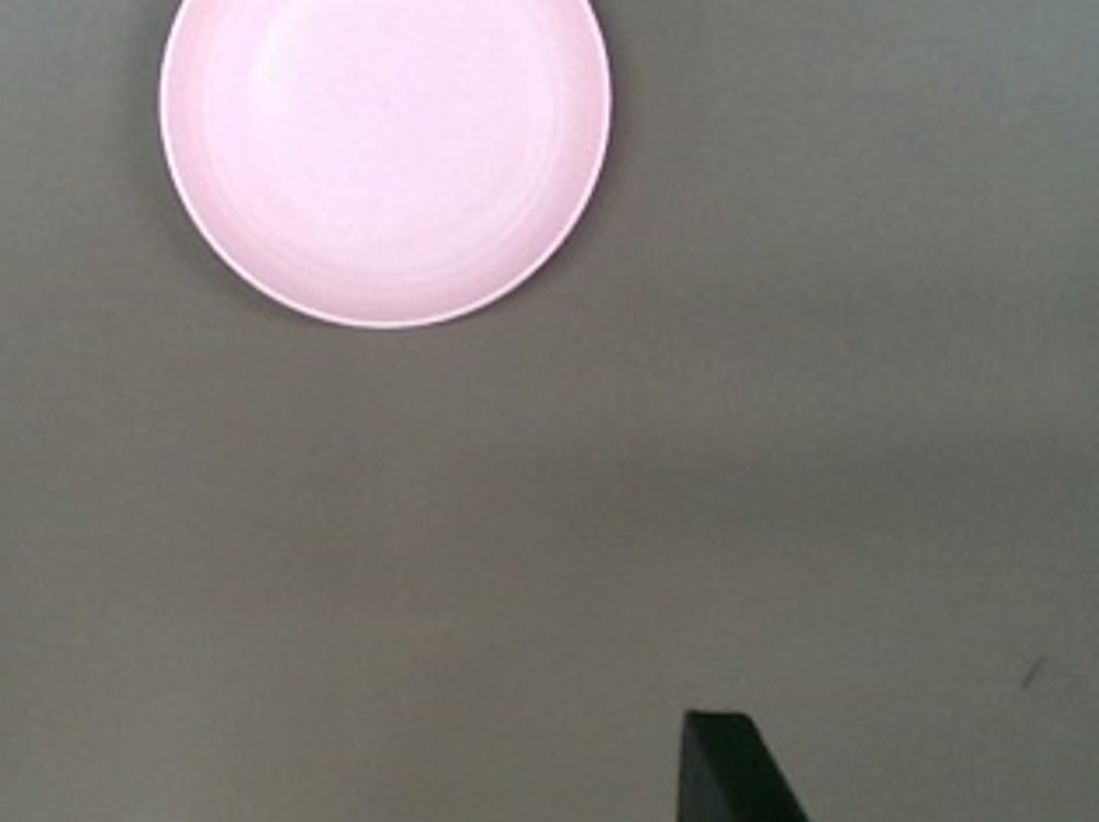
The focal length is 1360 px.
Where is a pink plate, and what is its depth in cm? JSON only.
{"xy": [390, 71], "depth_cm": 62.0}
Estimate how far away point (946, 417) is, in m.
0.64
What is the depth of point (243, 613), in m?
0.66
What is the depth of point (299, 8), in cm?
61.7
